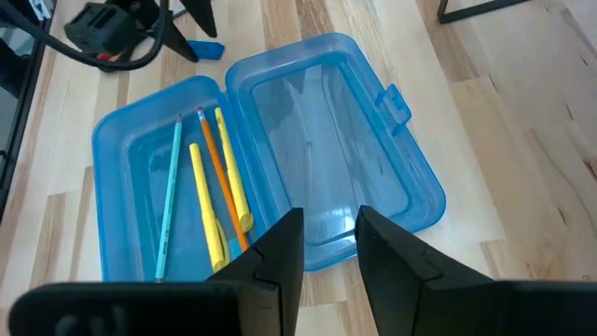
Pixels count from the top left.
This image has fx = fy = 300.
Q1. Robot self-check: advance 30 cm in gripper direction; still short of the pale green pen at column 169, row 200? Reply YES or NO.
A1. NO

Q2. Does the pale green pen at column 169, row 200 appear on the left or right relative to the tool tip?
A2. Compared with the jaws, the pale green pen at column 169, row 200 is off to the left.

